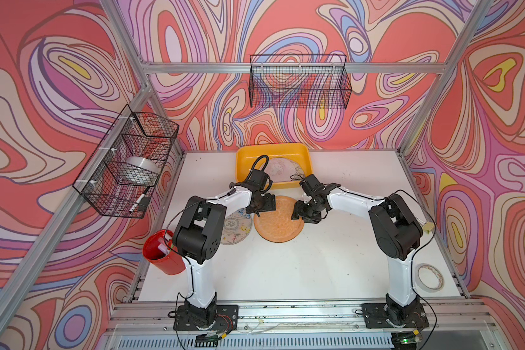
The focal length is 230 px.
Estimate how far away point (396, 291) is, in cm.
63.2
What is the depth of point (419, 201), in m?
1.068
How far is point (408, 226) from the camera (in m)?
0.550
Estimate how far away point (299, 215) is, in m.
0.857
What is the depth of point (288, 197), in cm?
105.3
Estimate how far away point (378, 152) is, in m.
1.257
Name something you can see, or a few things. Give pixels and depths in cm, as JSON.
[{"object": "white tape roll", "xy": [429, 278], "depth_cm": 82.3}]
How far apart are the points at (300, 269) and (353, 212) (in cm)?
34.8
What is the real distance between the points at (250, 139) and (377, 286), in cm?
85.5
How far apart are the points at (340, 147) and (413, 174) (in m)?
0.388
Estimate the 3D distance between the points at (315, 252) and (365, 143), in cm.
66.8
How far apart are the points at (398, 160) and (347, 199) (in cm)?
70.6
